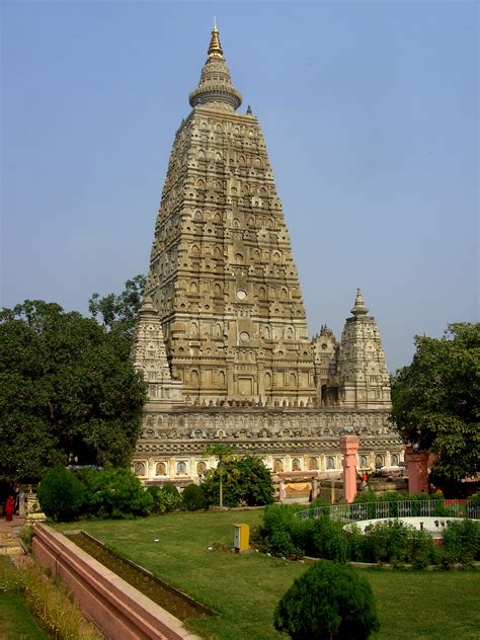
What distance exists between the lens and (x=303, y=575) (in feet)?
30.6

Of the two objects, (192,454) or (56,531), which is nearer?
(56,531)

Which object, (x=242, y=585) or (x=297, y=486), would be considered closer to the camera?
(x=242, y=585)

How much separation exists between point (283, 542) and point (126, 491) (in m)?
8.84

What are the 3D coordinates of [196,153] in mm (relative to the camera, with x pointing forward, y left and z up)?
(58219, 3721, 14403)

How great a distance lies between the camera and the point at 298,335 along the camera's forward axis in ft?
186

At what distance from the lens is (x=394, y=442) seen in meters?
50.6

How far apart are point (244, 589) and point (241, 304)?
4222 cm

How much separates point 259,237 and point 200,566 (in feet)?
146

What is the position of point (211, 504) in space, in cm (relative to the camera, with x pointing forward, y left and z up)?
(2900, 124, -796)

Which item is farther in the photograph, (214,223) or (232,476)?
(214,223)

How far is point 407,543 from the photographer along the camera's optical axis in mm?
16016

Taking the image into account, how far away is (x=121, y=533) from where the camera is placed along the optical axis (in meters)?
21.1

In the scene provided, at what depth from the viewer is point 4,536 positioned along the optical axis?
24875 mm

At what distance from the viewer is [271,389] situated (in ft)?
178

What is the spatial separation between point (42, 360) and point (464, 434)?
75.1 ft

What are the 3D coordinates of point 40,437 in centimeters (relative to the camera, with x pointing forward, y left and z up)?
(3519, 1045, -617)

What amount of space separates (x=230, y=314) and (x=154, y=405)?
474 inches

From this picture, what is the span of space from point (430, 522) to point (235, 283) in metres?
37.7

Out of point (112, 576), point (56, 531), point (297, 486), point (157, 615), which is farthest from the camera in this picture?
point (297, 486)

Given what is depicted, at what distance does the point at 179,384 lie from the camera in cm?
4759

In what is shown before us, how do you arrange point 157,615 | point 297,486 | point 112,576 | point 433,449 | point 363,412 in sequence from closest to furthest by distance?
point 157,615
point 112,576
point 433,449
point 297,486
point 363,412

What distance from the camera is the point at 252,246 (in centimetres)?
5794
